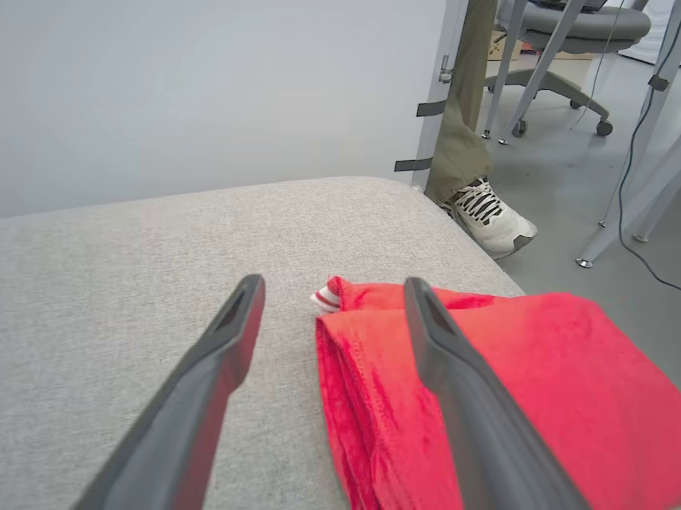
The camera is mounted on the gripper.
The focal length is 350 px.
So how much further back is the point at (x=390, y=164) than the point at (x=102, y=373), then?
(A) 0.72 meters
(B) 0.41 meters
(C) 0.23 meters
(B) 0.41 meters

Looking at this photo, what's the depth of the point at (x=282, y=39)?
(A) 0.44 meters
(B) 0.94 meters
(A) 0.44 meters

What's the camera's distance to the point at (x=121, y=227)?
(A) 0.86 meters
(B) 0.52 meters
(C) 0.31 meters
(C) 0.31 meters

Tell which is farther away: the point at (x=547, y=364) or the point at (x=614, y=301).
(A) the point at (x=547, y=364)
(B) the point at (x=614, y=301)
(B) the point at (x=614, y=301)

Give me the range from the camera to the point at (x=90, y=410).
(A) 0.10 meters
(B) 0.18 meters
(B) 0.18 meters

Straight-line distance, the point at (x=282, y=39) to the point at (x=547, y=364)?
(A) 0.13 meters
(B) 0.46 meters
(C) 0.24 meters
(B) 0.46 meters

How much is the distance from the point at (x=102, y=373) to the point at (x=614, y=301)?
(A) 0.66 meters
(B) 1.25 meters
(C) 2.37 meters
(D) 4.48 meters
(B) 1.25 meters

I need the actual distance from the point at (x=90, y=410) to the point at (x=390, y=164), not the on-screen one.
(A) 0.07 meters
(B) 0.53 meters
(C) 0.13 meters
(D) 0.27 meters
(B) 0.53 meters

